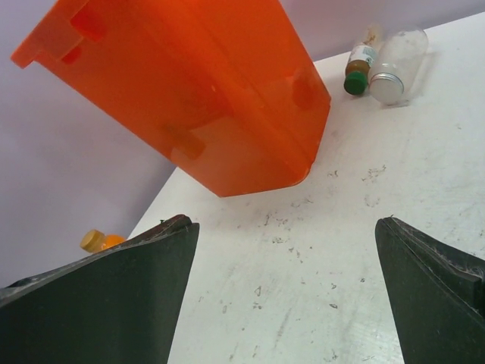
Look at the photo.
<question>The bottle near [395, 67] is the target. Which way does the orange bin near [194, 68] have to move in the image to reach it, right or left?</question>
<answer>right</answer>
<question>Please say whether the bottle is too wide for gripper fingers that open to 0.09 m.</question>
<answer>nope</answer>
